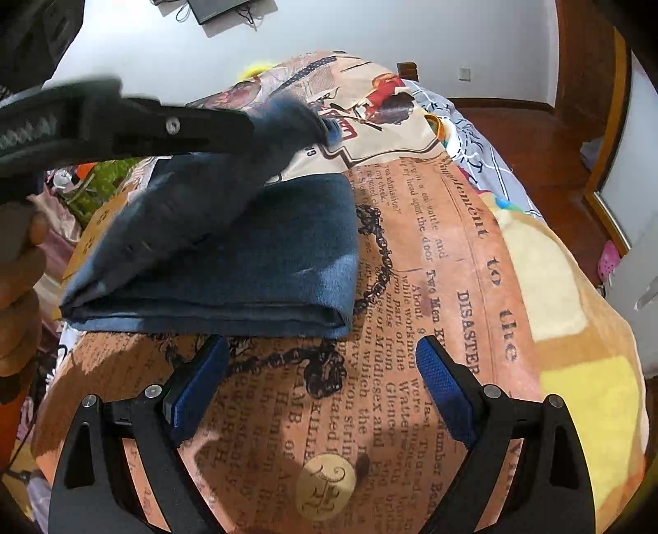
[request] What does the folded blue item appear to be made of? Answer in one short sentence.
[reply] It seems to be made of denim.
[request] Depth estimate for the jeans near 230,263, please. Measure in centimeters. Digits only.
[reply] 15.9
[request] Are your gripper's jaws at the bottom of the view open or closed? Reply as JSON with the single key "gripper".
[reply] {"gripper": "open"}
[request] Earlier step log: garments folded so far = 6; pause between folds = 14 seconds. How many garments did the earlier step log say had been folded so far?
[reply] 6 garments
[request] What's the additional depth of the point at 401,279 compared with the point at 294,316 in centimeters? Digits only.
[reply] 5.9
[request] camera to the printed bedspread near 451,287 distance pls
Measure in centimeters. Digits only.
[reply] 17.9
[request] Which object lies further away from the lens, the point at 191,370 or the point at 298,334?
[reply] point at 298,334
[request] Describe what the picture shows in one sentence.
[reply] Your open gripper faces folded blue denim on a bed with a printed cover, while another black gripper tool holds part of the denim from the left.
